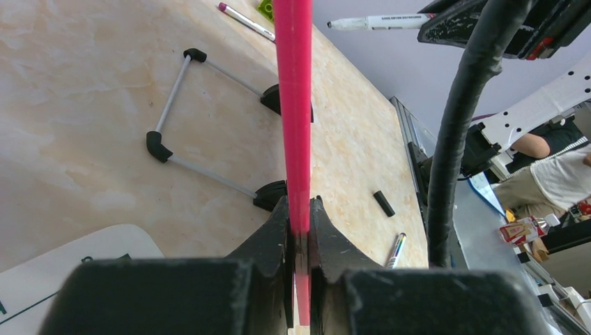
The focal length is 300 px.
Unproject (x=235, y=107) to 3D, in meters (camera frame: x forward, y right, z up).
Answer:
(0.331, -0.072, 0.066)

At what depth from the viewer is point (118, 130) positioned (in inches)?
8.61

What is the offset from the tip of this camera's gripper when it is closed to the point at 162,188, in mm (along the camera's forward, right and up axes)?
(69, -101, 4)

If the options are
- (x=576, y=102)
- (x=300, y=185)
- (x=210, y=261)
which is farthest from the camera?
(x=576, y=102)

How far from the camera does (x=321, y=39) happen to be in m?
0.703

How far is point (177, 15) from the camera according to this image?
349 mm

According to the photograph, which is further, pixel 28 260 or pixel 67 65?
pixel 67 65

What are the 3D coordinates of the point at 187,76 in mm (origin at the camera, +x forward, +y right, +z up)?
(303, -115, 92)

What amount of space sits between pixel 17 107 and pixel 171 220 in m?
0.113

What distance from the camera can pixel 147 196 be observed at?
0.207m

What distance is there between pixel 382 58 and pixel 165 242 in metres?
0.768

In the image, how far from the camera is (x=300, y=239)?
109 millimetres

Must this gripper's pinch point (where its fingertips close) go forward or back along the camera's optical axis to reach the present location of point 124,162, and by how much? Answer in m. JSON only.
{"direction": "forward", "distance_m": 0.060}

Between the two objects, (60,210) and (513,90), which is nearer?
(60,210)

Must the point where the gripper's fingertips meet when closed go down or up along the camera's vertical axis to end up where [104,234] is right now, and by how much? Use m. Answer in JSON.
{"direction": "down", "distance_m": 0.020}

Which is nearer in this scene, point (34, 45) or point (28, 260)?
point (28, 260)

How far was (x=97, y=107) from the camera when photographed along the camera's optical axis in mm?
217

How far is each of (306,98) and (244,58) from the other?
363 millimetres

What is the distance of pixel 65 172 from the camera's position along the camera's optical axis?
18.0cm

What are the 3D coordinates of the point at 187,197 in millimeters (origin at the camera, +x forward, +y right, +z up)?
(229, -87, -23)

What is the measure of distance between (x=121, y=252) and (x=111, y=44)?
7.28 inches

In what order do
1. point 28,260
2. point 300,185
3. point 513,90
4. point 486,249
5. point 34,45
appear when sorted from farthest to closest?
point 513,90, point 486,249, point 34,45, point 28,260, point 300,185

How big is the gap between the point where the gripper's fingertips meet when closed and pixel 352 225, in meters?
0.234

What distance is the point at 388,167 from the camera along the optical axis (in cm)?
55.9

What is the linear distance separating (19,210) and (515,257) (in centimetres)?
106.8

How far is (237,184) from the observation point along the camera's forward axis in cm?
26.9

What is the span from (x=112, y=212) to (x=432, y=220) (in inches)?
7.20
